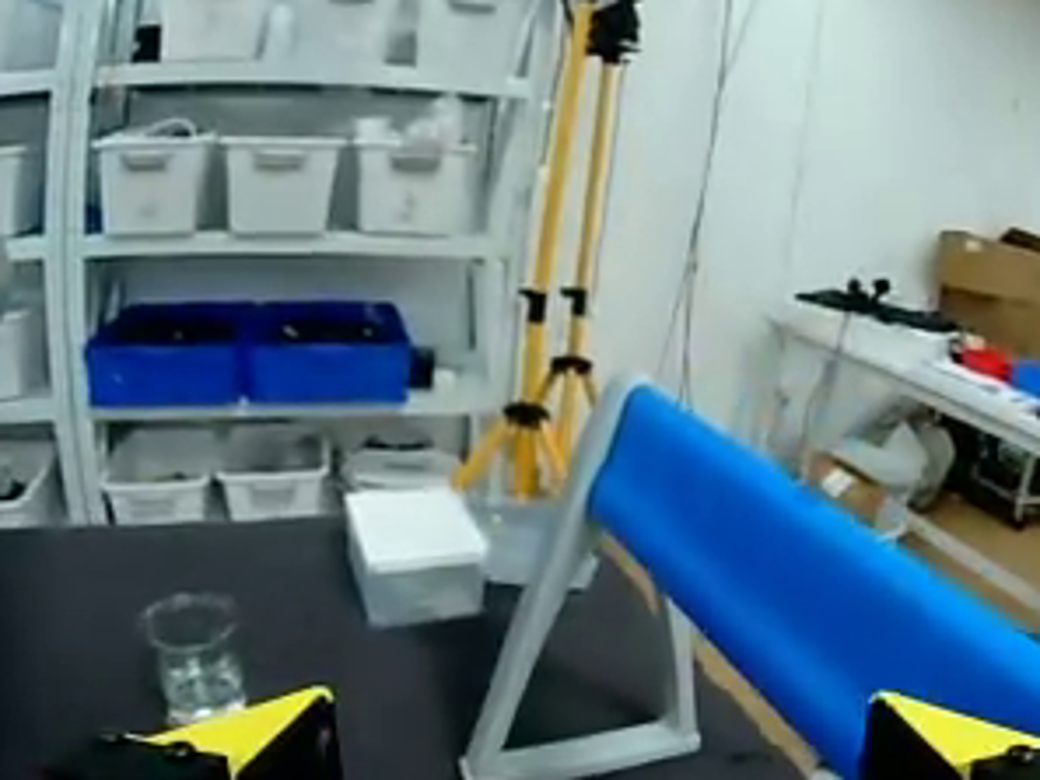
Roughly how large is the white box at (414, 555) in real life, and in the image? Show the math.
Physical size ≈ 11.0 cm
Edges: (351, 563), (483, 548)
Apparent size = √((483 − 351)² + (563 − 548)²) = 133 px
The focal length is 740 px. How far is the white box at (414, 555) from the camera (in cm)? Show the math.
Distance from the camera = focal length × physical size ÷ apparent size = 740 × 11.0 ÷ 133 = 61.2 cm
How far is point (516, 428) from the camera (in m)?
1.866
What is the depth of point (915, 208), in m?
3.000
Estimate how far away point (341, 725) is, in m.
0.467
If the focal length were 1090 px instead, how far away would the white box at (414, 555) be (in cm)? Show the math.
Distance from the camera = focal length × physical size ÷ apparent size = 1090 × 11.0 ÷ 133 = 90.2 cm
